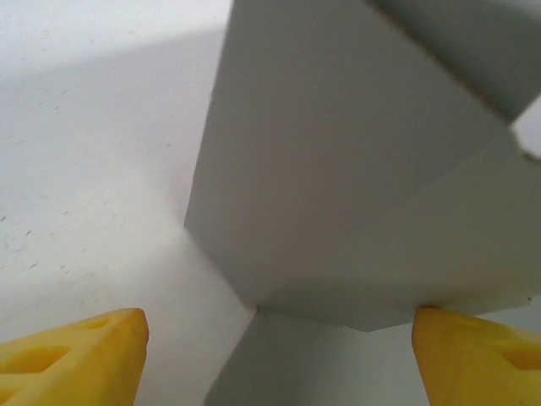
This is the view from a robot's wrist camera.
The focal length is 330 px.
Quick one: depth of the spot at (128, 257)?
approximately 12 centimetres
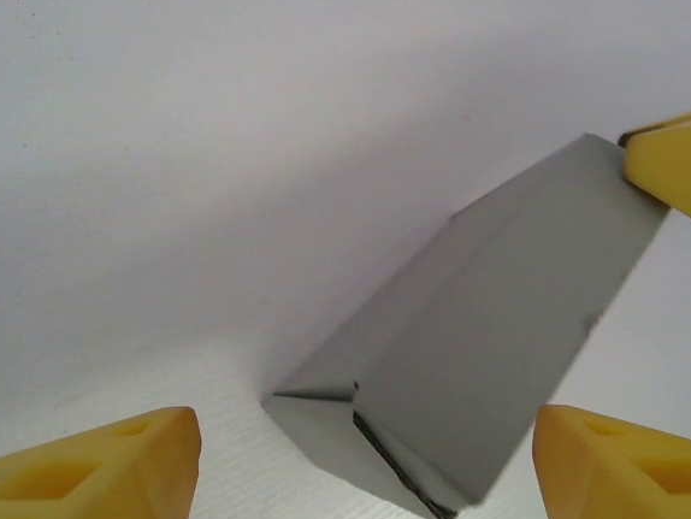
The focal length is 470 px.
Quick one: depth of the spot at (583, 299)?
approximately 14 centimetres
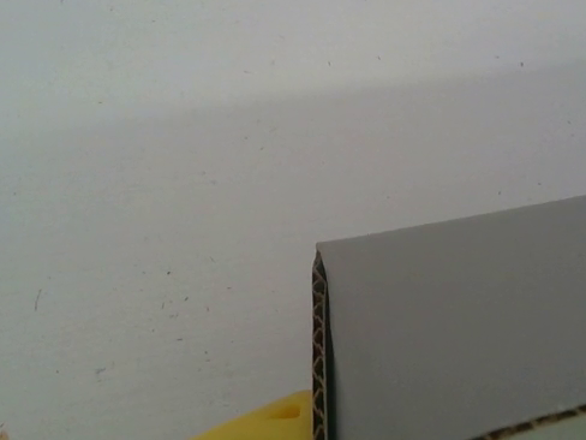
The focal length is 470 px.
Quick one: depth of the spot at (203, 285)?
approximately 14 centimetres
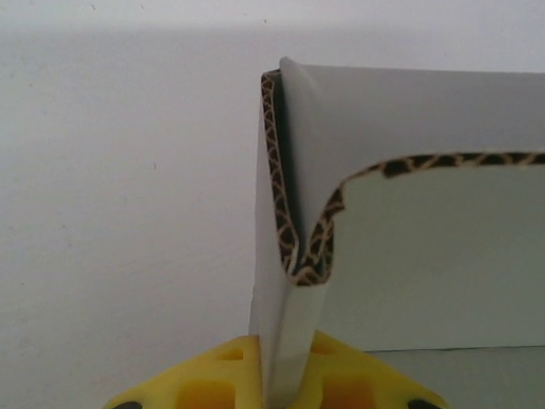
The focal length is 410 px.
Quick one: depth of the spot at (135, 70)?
approximately 15 centimetres
